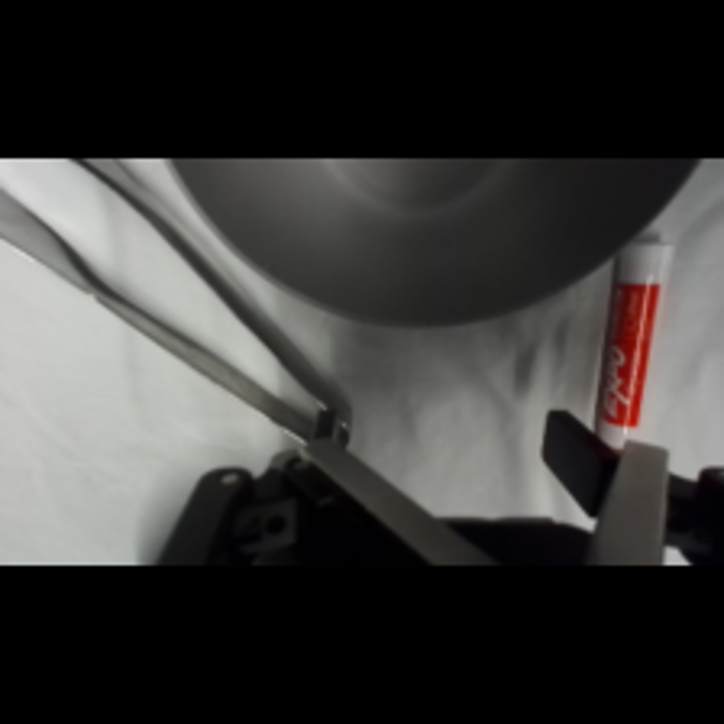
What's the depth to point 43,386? 219 mm.
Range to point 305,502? 100 mm.
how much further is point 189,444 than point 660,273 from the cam 54 mm.
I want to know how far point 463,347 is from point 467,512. 95 mm.
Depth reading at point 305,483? 101 mm.
